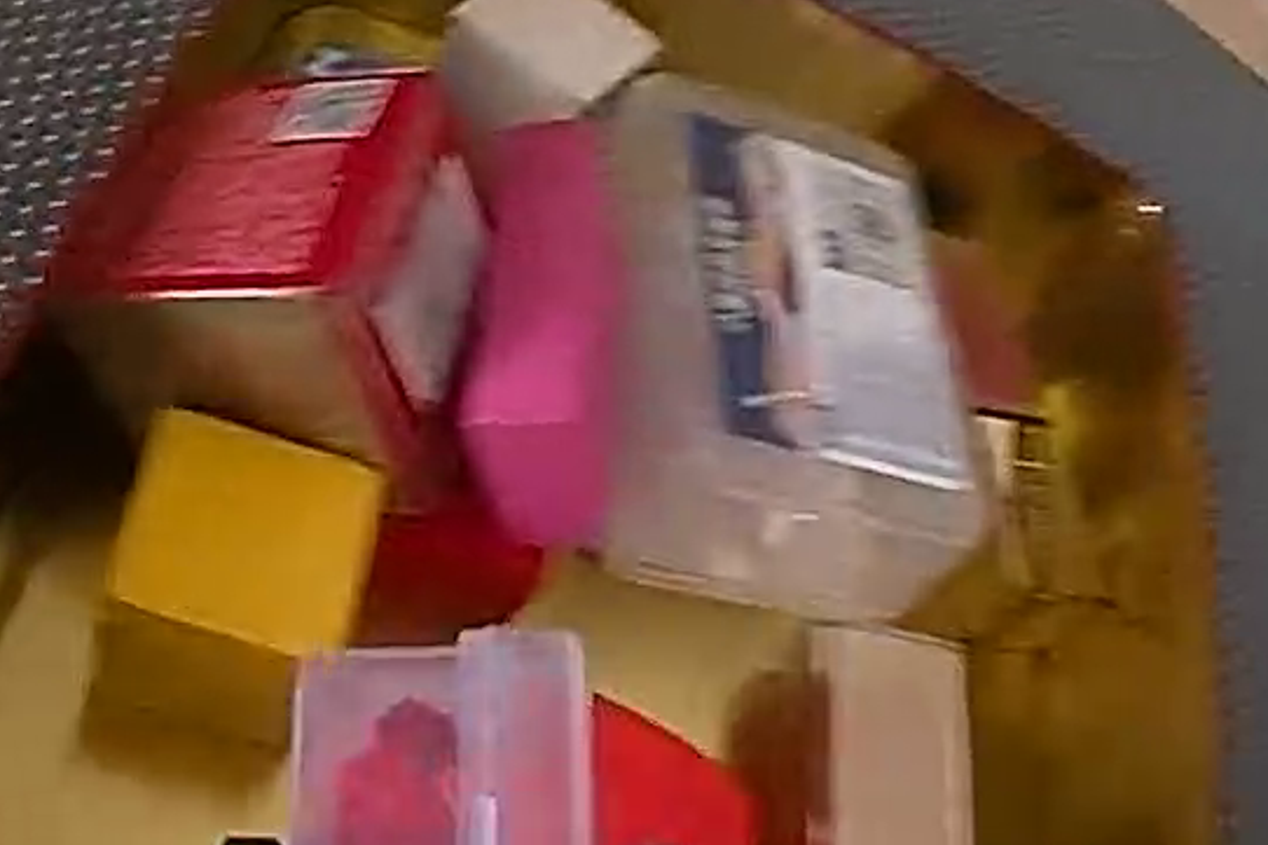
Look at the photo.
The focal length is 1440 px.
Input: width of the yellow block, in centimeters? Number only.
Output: 3.2
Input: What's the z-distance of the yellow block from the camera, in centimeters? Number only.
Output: 18.8
